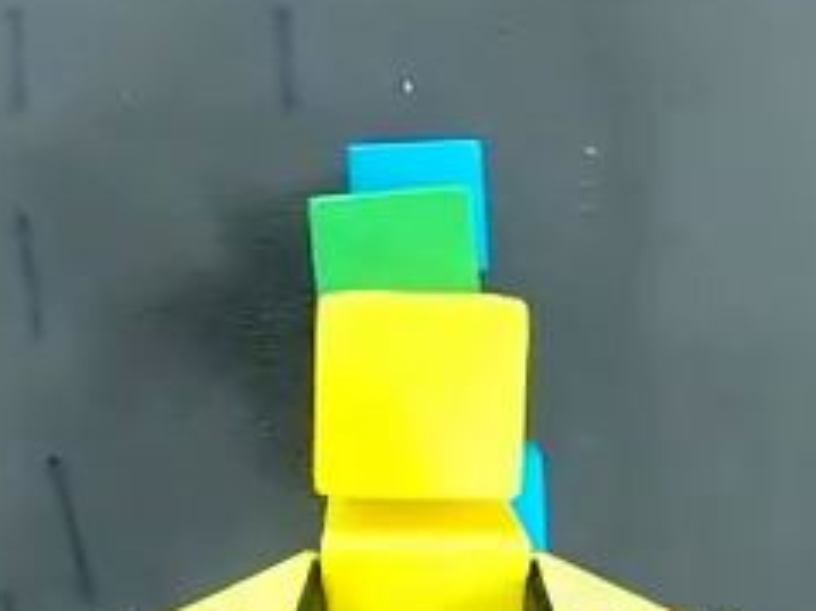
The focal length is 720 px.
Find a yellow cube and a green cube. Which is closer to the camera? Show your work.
Yellow cube: at (414, 370), depth ≈ 9.9 cm
Green cube: at (377, 240), depth ≈ 13.0 cm
Compare the depths: 9.9 < 13.0
Closer to the camera: yellow cube
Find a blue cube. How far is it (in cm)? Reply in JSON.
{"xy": [384, 165], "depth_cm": 16.0}
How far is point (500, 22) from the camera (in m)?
0.190
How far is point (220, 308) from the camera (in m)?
0.189
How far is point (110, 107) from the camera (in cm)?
18.7
